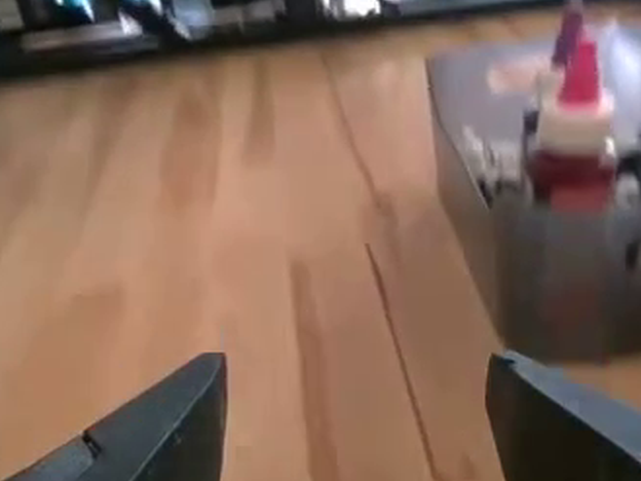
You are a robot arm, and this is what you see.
<question>Can you tell me whether the spot at (x=283, y=219) or the spot at (x=145, y=343) is closer to the camera?</question>
<answer>The spot at (x=145, y=343)</answer>
<question>Compare the depth of the spot at (x=373, y=57) and the spot at (x=232, y=242). Which is farther?</question>
<answer>The spot at (x=373, y=57)</answer>
<question>Find the real distance, not the image one, between the spot at (x=373, y=57) and the spot at (x=449, y=30). Round it.</question>
<answer>~10 centimeters</answer>
<question>From the camera, how far is the spot at (x=441, y=0)? Round it.</question>
<answer>~70 centimeters</answer>
<question>What distance is the spot at (x=57, y=480) from the camera at? Round it.</question>
<answer>~6 centimeters</answer>
<question>100 centimeters — is the spot at (x=449, y=30) closer than that to the camera?</question>
<answer>Yes</answer>
